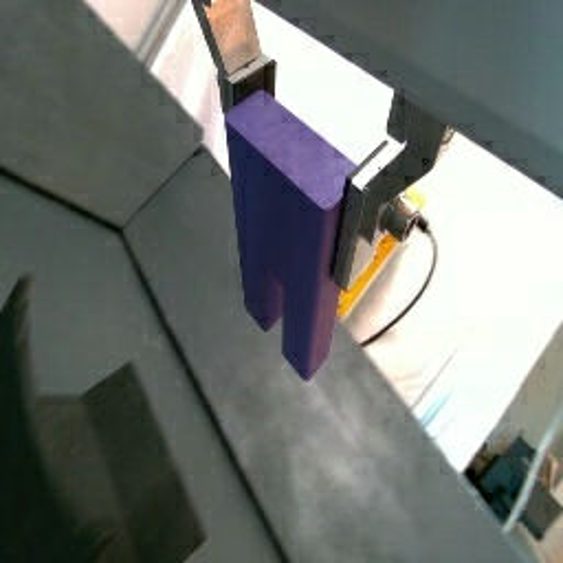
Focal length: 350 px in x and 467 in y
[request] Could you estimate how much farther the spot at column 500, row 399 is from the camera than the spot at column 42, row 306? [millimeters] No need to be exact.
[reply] approx. 161 mm
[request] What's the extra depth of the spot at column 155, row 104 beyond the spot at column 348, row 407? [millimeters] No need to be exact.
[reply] approx. 149 mm
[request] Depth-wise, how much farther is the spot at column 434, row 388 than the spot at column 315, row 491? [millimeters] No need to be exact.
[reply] approx. 117 mm
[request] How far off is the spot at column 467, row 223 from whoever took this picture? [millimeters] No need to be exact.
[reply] approx. 527 mm
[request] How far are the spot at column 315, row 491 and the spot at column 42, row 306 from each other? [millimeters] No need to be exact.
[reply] approx. 291 mm
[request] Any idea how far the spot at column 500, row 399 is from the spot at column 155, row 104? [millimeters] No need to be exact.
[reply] approx. 610 mm
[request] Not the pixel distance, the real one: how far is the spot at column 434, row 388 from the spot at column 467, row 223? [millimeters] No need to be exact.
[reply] approx. 203 mm
